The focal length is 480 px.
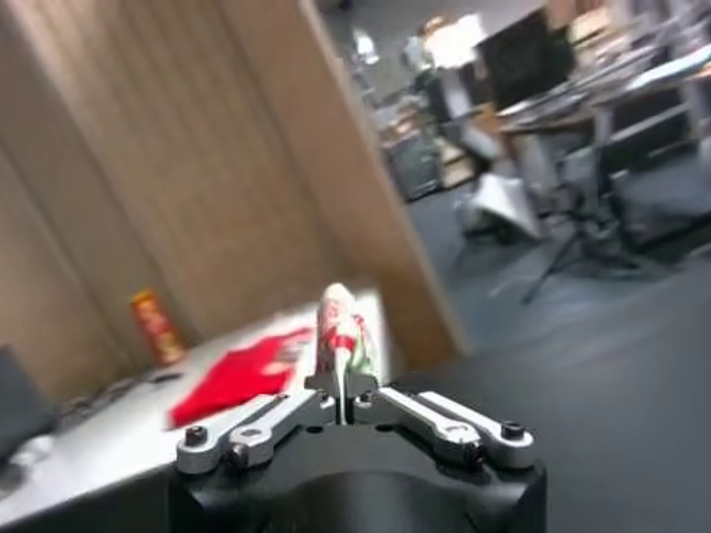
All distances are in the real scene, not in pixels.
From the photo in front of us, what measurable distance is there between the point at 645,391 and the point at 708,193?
287.7 centimetres

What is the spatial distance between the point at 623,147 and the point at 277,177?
10.860ft

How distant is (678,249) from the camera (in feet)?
7.459

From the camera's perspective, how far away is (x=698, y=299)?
53.9cm

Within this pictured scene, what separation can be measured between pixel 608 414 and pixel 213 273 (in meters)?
1.168

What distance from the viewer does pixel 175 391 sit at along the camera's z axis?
3.348ft

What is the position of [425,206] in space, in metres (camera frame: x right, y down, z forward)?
(0.824, -0.722, 5.813)

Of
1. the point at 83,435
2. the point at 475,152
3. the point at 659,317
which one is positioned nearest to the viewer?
the point at 659,317

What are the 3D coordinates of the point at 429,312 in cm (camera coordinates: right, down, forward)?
(17.1, 10.7, 113.4)

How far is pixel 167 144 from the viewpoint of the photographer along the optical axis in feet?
4.277

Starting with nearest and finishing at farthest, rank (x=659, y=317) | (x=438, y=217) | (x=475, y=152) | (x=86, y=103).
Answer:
(x=659, y=317) → (x=86, y=103) → (x=475, y=152) → (x=438, y=217)

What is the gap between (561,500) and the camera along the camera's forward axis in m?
0.380

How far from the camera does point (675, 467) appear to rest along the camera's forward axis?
368 mm

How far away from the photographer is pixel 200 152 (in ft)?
4.363

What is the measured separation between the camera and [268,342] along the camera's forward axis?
96.4 cm

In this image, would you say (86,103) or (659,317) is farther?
(86,103)

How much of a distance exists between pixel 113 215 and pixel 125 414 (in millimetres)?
605

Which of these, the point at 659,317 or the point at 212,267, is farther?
the point at 212,267

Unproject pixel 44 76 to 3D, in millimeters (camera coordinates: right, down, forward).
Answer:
(-852, -521, 1234)

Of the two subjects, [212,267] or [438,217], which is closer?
[212,267]

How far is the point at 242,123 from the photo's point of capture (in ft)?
4.398

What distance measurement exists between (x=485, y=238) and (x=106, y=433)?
3.191 m

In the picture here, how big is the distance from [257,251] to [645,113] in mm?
3470
